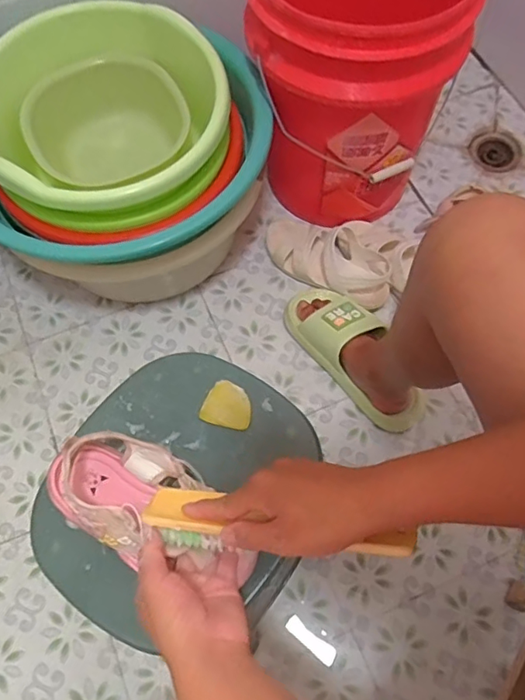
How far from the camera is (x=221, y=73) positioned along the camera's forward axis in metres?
0.805

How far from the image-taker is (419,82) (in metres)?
0.713

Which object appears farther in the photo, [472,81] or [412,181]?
[472,81]

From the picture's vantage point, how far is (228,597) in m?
0.383

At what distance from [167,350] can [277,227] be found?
0.305m

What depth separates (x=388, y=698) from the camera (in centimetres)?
66.0

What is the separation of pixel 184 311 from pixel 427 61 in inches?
20.30

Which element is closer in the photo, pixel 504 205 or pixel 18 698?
pixel 504 205

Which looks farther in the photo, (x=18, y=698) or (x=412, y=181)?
(x=412, y=181)

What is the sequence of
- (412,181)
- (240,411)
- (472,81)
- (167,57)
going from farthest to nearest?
(472,81) → (412,181) → (167,57) → (240,411)

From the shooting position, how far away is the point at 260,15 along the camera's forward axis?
2.347 ft

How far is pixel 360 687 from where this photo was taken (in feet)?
2.177

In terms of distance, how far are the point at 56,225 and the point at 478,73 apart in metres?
0.993

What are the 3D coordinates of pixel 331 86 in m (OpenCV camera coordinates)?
(0.092, -0.346, 0.717)

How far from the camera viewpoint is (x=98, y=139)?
90.3 cm

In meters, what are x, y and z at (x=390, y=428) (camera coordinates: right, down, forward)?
(0.202, 0.125, 0.817)

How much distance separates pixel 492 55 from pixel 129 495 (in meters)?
1.208

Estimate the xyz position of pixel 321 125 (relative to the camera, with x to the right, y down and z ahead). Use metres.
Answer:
(0.087, -0.327, 0.794)

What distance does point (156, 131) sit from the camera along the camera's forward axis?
0.910m

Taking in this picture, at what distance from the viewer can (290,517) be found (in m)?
0.338

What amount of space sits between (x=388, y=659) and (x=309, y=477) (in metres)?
0.482

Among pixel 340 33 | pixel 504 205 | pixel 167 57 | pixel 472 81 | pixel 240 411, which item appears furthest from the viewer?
pixel 472 81

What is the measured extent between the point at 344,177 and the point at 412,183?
247mm
